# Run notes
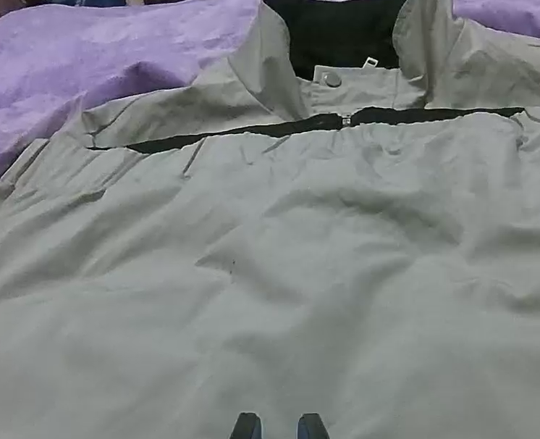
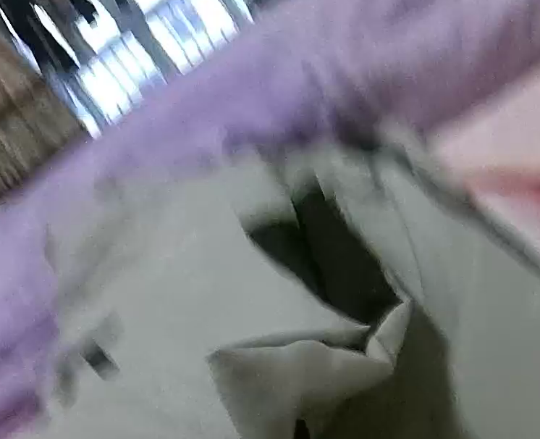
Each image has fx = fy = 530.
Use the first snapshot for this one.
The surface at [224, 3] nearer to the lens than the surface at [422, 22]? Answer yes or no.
No
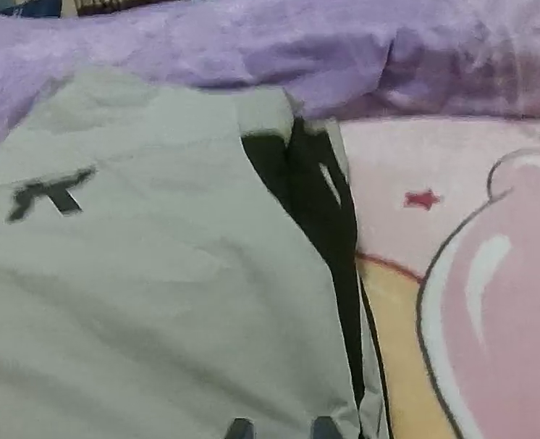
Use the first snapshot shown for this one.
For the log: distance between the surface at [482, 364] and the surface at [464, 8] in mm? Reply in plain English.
Looks like 356 mm.
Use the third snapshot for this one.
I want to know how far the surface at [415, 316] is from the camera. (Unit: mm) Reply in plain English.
Approximately 248 mm.
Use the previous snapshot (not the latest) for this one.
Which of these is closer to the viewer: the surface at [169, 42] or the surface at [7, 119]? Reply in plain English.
It's the surface at [7, 119].
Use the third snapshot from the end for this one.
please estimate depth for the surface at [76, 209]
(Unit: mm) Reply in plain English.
Estimated at 286 mm.
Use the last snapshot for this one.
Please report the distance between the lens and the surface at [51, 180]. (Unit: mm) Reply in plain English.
About 325 mm from the camera.
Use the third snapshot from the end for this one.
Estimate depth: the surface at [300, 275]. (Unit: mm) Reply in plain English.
It's roughly 189 mm from the lens.
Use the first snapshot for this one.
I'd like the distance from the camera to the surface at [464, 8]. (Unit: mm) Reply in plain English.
Its depth is about 407 mm.
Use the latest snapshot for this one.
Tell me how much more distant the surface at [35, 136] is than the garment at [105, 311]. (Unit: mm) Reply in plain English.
Looks like 179 mm.
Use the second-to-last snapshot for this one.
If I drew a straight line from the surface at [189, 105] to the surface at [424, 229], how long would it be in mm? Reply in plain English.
~437 mm
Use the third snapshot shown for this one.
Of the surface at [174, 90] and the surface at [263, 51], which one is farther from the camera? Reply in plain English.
The surface at [263, 51] is more distant.
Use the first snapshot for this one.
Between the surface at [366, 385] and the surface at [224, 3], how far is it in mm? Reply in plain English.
About 619 mm.
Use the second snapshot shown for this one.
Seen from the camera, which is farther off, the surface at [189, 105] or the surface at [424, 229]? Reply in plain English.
The surface at [189, 105], I'd say.
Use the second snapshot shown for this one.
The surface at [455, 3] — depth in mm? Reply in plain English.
About 412 mm from the camera.
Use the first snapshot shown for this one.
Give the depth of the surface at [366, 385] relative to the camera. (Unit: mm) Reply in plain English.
Estimated at 148 mm.
